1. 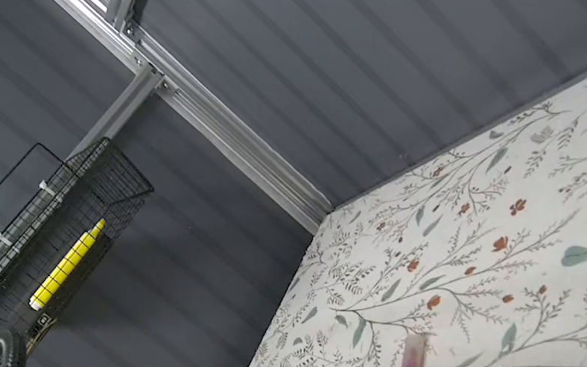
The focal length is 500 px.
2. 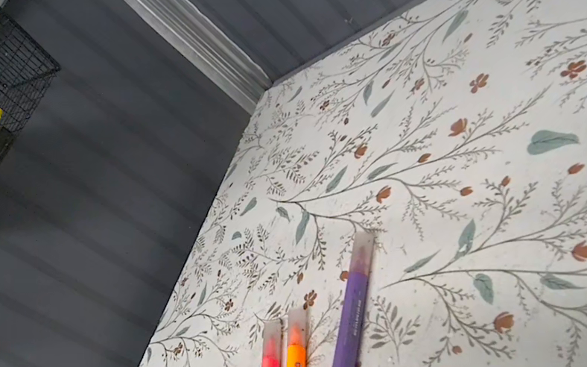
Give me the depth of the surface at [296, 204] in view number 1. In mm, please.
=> 900mm.
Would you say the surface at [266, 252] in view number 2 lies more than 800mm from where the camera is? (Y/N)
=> N.
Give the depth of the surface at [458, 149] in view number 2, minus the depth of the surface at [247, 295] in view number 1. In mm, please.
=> -398mm.
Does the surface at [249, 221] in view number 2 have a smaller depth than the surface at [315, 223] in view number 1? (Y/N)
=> Y.
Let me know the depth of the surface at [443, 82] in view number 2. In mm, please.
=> 465mm.
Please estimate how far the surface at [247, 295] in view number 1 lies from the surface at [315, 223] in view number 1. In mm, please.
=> 186mm.
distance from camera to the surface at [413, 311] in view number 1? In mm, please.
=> 492mm.
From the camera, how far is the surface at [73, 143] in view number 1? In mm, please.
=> 731mm.
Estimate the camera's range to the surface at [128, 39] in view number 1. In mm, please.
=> 815mm.
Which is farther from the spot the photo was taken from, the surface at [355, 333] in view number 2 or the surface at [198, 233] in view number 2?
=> The surface at [198, 233] in view number 2.
